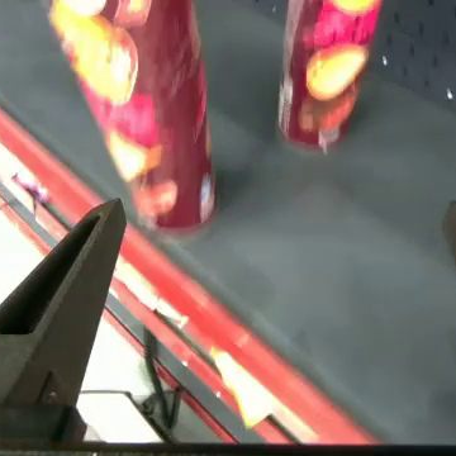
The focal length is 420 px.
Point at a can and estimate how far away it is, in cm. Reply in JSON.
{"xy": [329, 24], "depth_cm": 26.8}
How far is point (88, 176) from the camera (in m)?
0.358
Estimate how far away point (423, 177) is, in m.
0.352
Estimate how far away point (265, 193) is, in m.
0.343
